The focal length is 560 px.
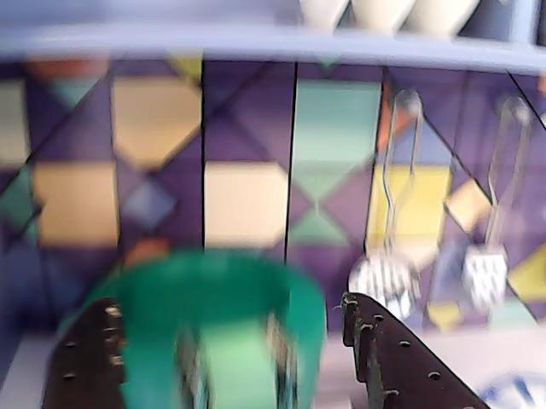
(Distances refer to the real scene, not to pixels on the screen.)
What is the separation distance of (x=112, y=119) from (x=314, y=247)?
16.2 cm

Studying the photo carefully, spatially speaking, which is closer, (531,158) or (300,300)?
(300,300)

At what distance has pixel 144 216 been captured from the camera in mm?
368

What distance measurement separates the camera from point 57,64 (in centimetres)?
32.4

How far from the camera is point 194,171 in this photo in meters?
0.36

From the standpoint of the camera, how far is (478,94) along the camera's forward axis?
0.38 m

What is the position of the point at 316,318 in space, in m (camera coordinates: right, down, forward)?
(0.011, 0.055, 0.264)

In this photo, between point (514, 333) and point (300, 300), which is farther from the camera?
point (514, 333)

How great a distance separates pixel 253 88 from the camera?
1.139 ft

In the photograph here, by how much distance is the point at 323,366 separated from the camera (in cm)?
38.6

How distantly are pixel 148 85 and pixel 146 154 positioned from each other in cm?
4.4

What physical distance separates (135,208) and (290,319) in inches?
6.23

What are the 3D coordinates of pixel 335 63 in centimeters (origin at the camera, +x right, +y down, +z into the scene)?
(2.7, -8.7, 35.0)

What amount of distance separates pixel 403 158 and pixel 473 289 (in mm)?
118

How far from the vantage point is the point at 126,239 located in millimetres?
372

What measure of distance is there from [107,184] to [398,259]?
0.678ft

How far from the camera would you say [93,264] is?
0.38 metres

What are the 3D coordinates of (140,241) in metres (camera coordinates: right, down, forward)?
(-0.103, 0.027, 0.374)

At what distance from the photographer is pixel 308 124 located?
0.36 metres

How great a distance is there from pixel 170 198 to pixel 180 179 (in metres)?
0.01
